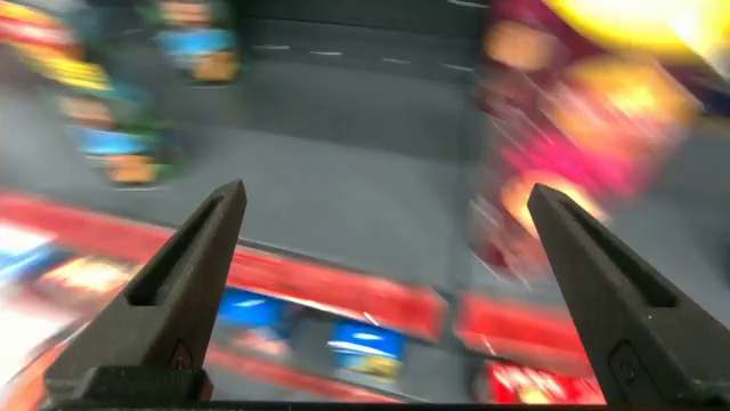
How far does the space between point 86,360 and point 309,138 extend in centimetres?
36.2

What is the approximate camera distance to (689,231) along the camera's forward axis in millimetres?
315

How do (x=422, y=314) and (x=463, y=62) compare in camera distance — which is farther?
(x=463, y=62)

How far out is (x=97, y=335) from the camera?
0.069 m

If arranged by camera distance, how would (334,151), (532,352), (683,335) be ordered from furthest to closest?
(334,151) → (532,352) → (683,335)

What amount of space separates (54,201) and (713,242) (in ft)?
1.941

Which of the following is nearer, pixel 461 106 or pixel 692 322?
pixel 692 322

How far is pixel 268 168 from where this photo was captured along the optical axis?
1.266ft

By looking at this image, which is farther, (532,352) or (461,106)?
(461,106)

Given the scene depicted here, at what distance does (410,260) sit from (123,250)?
277 mm

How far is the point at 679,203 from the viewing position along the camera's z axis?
13.08 inches

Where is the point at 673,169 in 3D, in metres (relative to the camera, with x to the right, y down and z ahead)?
(0.300, -0.036, 0.357)

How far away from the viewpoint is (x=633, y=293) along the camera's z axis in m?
0.081

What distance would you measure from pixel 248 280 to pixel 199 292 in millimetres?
256

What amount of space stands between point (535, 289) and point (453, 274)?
0.063 meters

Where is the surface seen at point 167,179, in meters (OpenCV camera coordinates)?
(-0.200, -0.027, 0.380)

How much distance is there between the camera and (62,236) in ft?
1.224

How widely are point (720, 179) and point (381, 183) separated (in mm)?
317

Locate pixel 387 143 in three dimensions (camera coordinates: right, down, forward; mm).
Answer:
(26, -68, 403)

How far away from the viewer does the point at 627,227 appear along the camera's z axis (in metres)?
0.319

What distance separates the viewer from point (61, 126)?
427 mm

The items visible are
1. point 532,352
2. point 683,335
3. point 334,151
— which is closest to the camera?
point 683,335

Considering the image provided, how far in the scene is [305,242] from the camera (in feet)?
1.081
